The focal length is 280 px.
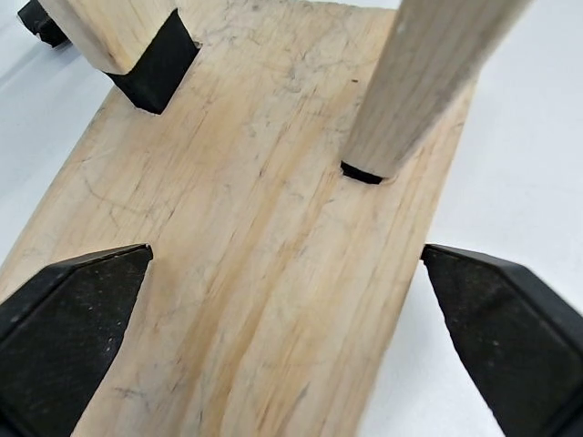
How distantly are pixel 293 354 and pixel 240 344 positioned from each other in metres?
0.017

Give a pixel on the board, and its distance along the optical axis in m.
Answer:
[256, 256], 0.096 m

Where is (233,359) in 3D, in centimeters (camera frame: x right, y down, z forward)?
(-1.7, 3.9, 8.7)

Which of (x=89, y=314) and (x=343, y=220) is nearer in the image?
(x=89, y=314)

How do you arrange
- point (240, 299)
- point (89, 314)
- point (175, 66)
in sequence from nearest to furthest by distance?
1. point (89, 314)
2. point (240, 299)
3. point (175, 66)

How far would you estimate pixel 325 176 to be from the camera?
10.0 centimetres

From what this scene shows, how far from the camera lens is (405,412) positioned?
93 mm

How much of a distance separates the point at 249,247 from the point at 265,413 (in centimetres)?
5.1

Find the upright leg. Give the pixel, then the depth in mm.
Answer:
[428,82], 61 mm

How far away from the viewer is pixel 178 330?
3.64 inches

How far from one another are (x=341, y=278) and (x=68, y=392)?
0.076 meters

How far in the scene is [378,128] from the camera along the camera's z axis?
8.7 cm

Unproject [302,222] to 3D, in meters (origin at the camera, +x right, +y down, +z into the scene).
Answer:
(0.005, -0.005, 0.096)

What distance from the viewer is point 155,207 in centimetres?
10.8

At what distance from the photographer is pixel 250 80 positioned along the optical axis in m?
0.118

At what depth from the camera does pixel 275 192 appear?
0.333 feet

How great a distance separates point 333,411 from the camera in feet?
0.258

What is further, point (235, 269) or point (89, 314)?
point (235, 269)

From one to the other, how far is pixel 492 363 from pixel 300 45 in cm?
13.3
